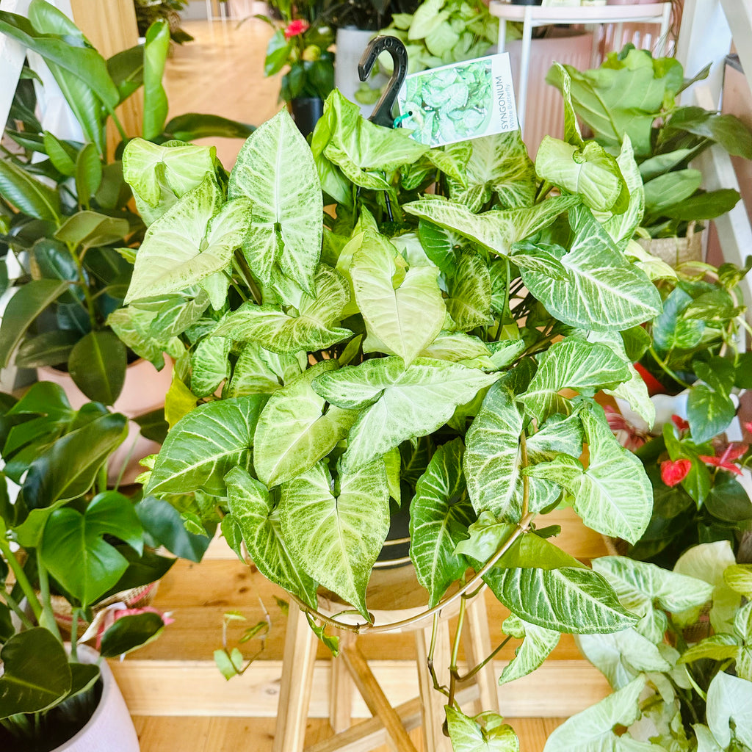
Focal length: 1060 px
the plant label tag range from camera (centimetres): 98.4
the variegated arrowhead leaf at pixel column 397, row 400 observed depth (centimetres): 85.0
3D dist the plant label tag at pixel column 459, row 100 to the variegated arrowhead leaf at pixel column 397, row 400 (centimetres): 31.1
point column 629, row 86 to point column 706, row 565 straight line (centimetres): 64.4
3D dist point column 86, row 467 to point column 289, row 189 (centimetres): 53.6
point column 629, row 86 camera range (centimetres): 143.5
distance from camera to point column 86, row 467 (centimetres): 125.1
